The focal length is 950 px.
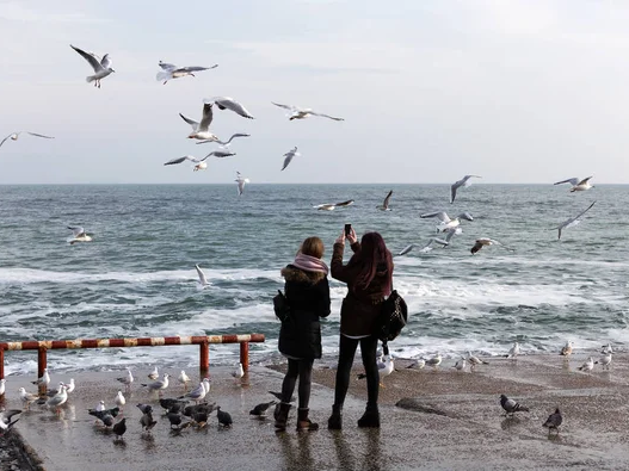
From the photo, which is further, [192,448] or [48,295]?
[48,295]

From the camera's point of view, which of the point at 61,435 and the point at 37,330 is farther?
the point at 37,330

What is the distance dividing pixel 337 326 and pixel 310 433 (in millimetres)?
11448

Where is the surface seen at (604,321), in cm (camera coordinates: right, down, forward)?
(594, 176, 1956)

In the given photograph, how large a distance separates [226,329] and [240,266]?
497 inches

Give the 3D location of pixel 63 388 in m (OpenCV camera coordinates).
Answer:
(-2.30, 1.40, 8.69)

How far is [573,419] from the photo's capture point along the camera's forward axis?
327 inches

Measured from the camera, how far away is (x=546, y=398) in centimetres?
924

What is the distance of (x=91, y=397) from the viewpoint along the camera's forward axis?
9.20m

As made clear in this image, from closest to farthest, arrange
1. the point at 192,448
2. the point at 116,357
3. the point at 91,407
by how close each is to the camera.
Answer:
the point at 192,448
the point at 91,407
the point at 116,357

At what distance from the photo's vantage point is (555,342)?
57.3 ft

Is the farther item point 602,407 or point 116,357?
point 116,357

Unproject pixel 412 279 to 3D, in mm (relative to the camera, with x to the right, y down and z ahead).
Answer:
(2673, 1206, 26030)

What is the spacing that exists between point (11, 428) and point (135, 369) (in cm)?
411

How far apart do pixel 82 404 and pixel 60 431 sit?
1171mm

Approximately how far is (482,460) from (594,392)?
12.2ft

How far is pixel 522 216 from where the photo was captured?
6578 cm

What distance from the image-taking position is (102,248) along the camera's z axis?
37226 millimetres

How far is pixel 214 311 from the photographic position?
66.9 ft

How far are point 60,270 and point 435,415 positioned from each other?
23.1 m

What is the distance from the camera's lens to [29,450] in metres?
6.96

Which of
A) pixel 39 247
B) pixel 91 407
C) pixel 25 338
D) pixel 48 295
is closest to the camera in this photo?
pixel 91 407

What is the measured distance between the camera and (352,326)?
22.5 feet
